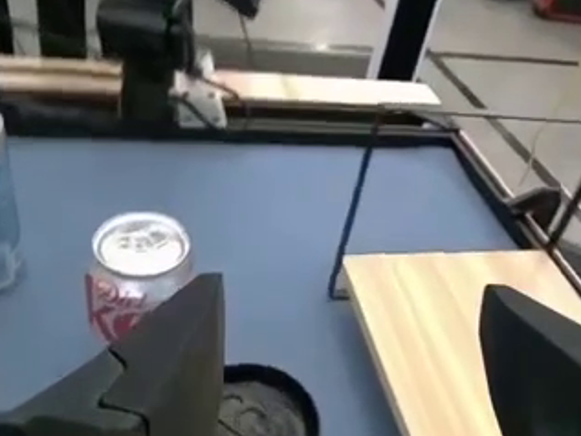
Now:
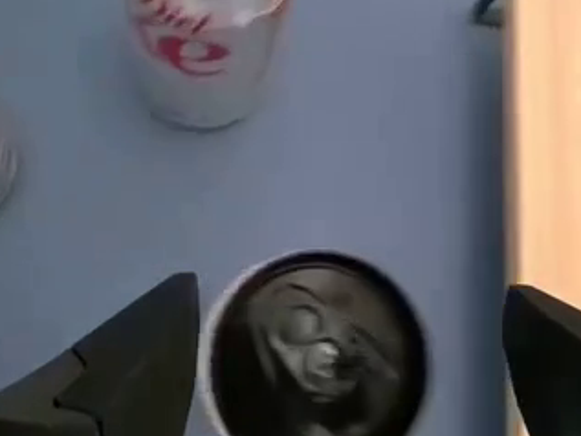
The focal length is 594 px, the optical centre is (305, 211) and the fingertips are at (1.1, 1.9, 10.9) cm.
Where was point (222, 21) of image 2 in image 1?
[155, 296]
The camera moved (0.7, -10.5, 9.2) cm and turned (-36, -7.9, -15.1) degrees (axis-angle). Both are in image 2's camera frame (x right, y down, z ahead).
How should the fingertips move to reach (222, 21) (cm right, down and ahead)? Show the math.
Same point in image 1: (155, 296)
Lens distortion: small
Corrected for the turn = (155, 296) rotated by (36, 7.9, 15.1) degrees = (263, -134)
Shift in y = -134 - 21 = -155 px
Pixels from centre = -134 - 211 = -345 px
Depth = (focal length * move down - pixels from centre * move ahead) / shift = (594 * (-10.5) - (-345) * 9.2) / (-155) = (-6237 - (-3174)) / (-155) = -3063 / (-155) = 19.8 cm
Right of the camera = (x - centre x) * depth / focal length = (222 - 305) * 19.8 / 594 = -2.8 cm
Down from the camera = (y - centre y) * depth / focal length = (21 - 211) * 19.8 / 594 = -6.3 cm
Offset = (right, down, depth) - fingertips = (-2.8, -6.3, 19.8) - (1.1, 1.9, 10.9) = (-3.9, -8.2, 8.9) cm
If I closed now, would that point be between the fingertips? no
